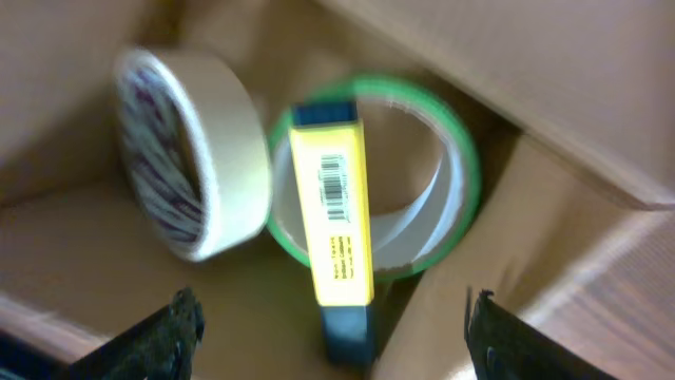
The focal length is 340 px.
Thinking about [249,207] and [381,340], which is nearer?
[249,207]

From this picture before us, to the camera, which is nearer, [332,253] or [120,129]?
[332,253]

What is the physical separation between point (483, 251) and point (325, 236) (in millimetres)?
61

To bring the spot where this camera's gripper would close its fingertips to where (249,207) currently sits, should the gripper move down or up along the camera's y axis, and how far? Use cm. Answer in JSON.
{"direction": "up", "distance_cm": 2.8}

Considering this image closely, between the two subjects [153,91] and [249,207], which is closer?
[249,207]

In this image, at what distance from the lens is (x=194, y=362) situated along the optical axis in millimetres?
127

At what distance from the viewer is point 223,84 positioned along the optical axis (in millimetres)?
127

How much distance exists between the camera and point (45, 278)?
0.417 feet

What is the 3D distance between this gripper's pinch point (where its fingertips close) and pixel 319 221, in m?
0.042

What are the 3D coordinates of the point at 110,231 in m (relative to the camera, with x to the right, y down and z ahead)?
(-0.103, 0.020, 0.156)

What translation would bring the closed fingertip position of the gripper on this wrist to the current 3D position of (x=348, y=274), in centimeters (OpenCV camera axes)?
(0.6, 0.0, 4.2)

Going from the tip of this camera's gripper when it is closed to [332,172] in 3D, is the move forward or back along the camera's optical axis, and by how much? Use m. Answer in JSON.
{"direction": "forward", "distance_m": 0.027}

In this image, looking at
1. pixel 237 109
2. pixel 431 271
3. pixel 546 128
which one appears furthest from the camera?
pixel 431 271

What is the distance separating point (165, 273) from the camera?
0.499 feet

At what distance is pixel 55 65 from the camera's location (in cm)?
12.6

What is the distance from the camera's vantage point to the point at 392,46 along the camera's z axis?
159 millimetres

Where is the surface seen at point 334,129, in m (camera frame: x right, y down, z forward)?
(0.000, -0.020, 0.116)

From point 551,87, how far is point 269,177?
9.7 centimetres

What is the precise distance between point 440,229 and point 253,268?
9.6cm

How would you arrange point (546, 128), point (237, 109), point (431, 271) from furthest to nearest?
point (431, 271), point (237, 109), point (546, 128)

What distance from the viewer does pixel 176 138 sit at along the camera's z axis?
18.4 cm

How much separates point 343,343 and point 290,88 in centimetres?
12.4

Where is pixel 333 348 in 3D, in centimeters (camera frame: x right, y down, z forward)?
(0.0, 7.3, 15.5)

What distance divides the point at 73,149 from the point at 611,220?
203 mm

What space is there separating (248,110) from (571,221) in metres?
0.113

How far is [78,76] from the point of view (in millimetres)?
136

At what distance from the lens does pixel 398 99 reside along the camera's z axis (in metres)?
0.122
